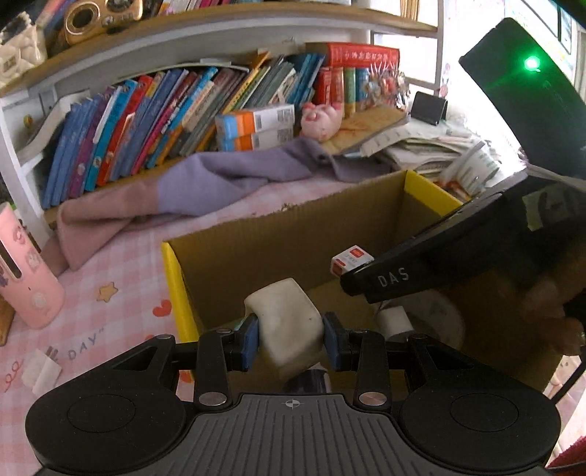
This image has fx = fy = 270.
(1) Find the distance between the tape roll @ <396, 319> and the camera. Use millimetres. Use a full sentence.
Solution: Relative to the camera, the tape roll @ <396, 319> sits at a depth of 228 millimetres.
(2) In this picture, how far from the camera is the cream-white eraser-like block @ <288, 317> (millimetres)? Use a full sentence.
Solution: The camera is separated from the cream-white eraser-like block @ <288, 317> by 145 millimetres.
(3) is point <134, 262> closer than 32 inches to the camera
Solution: yes
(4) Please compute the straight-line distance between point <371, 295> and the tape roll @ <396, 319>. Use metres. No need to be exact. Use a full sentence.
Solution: The distance from point <371, 295> to the tape roll @ <396, 319> is 0.12 metres.
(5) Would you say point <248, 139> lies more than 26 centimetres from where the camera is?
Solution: yes
